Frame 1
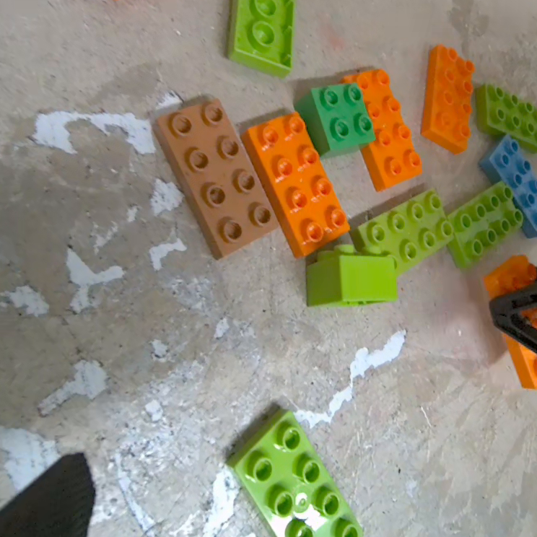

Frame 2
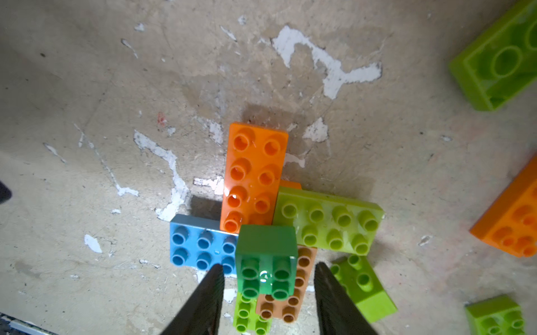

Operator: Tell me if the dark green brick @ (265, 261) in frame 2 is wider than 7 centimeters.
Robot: No
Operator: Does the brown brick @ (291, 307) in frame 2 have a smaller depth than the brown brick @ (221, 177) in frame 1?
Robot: Yes
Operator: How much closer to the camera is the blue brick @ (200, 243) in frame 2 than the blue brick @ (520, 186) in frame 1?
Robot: 21 centimeters
